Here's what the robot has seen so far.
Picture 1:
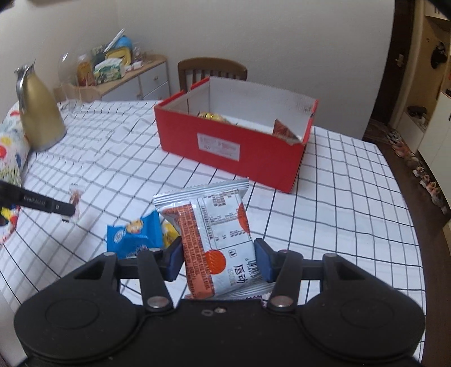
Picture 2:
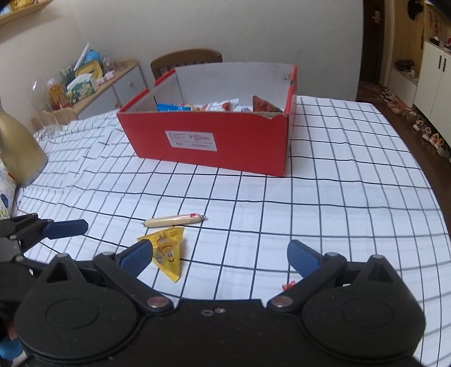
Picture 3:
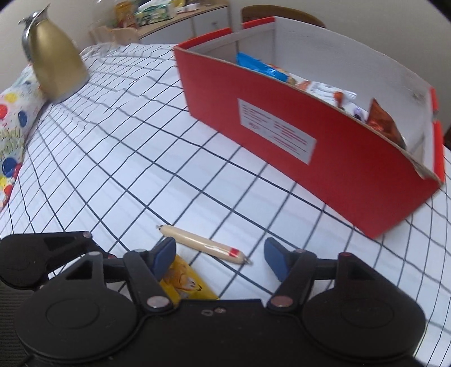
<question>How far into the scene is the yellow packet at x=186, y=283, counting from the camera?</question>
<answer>14.6cm</answer>
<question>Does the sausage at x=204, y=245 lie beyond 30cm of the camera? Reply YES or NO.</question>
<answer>NO</answer>
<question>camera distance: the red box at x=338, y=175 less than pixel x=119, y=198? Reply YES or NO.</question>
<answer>YES</answer>
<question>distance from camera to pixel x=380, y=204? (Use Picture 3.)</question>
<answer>13.4cm</answer>
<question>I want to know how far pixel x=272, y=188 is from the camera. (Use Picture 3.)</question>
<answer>21.2cm</answer>
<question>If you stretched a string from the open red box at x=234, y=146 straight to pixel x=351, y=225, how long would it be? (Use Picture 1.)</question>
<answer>24.1cm</answer>
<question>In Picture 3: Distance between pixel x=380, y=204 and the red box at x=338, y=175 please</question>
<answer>4.4cm</answer>
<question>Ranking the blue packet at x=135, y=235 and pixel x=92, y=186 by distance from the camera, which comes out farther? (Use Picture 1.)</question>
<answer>Pixel x=92, y=186</answer>
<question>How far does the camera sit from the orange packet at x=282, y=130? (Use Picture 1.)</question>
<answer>39.6cm</answer>
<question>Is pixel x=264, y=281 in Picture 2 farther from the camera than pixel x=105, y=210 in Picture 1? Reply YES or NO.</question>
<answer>NO</answer>
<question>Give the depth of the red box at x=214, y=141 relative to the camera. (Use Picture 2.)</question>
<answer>29.1cm</answer>
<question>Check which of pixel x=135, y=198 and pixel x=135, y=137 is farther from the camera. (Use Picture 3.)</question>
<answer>Pixel x=135, y=137</answer>
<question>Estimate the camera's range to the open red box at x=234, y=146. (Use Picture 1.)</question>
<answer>33.8cm</answer>
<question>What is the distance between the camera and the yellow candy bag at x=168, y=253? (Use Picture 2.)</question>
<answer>22.8cm</answer>
